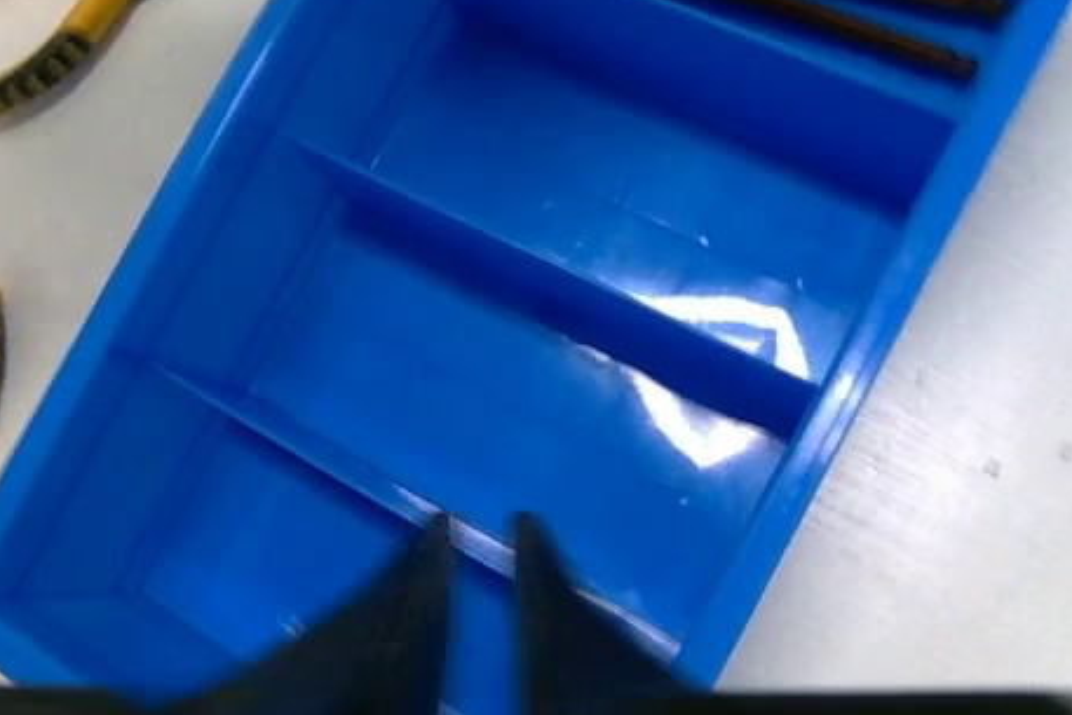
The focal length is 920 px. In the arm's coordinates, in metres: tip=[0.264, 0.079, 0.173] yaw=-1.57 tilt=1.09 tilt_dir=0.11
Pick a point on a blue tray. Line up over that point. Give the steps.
Blue tray: pixel (554, 345)
Spot straight below the gripper: (598, 570)
Error right in the picture ≈ -0.014 m
Error up in the picture ≈ 0.075 m
Picture right, in the arm's axes = (cos(yaw), sin(yaw)) = (cos(-1.57), sin(-1.57)) = (0.001, -1.000)
Picture up, in the arm's axes = (-sin(yaw), cos(yaw)) = (1.000, 0.001)
Move = error right * picture right + error up * picture up = -0.014 * (0.001, -1.000) + 0.075 * (1.000, 0.001) = (0.075, 0.014) m
Goal = tip + move = (0.264, 0.079) + (0.075, 0.014) = (0.339, 0.093) m
Distance to move = sqrt(0.075^2 + 0.014^2) = 0.076 m
Already lined up (within 0.02 m)? 0.076 >= 0.02, so no
